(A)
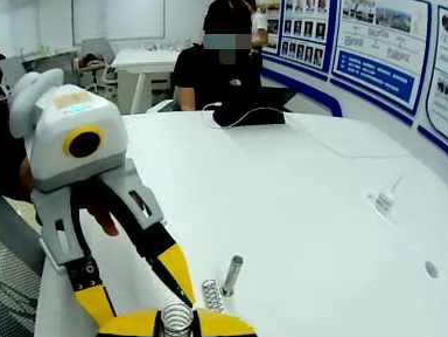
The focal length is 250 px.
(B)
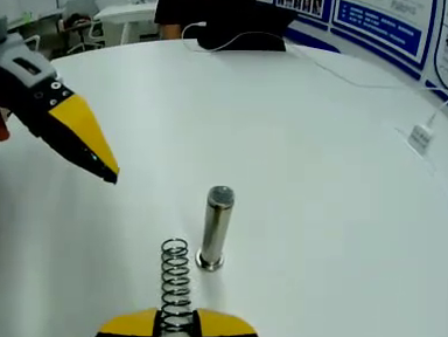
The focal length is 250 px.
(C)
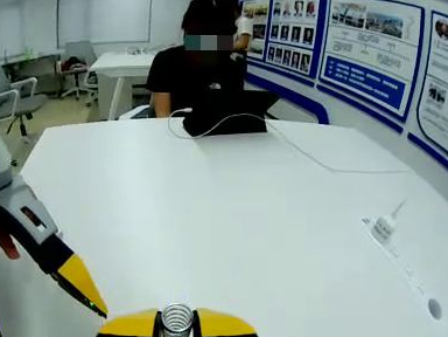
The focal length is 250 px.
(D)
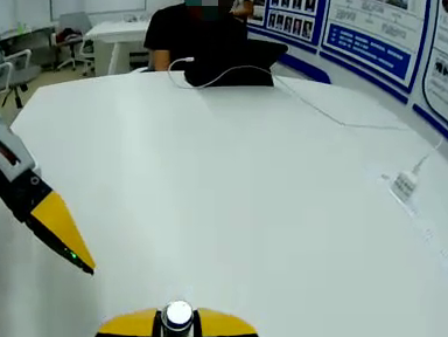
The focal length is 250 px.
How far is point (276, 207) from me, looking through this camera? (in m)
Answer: 0.25
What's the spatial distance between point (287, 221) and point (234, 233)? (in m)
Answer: 0.06
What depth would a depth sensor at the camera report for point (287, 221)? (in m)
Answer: 0.24
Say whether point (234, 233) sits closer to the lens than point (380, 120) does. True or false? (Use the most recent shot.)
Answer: True
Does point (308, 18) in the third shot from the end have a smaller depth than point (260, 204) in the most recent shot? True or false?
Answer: False
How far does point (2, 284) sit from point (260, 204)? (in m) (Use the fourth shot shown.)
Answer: 0.25
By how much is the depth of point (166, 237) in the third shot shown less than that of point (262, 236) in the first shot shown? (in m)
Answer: 0.05
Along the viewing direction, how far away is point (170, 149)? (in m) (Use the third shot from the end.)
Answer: 0.21
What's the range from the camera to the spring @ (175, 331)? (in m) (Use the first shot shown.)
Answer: 0.10
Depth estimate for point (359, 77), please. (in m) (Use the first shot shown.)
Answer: 2.19
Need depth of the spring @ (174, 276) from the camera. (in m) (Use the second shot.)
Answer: 0.13
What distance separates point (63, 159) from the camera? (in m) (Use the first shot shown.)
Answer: 0.14
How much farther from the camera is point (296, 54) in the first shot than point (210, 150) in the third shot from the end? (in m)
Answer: 2.88
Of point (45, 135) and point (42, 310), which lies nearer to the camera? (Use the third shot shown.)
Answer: point (42, 310)
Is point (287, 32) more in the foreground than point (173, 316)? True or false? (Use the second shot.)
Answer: False
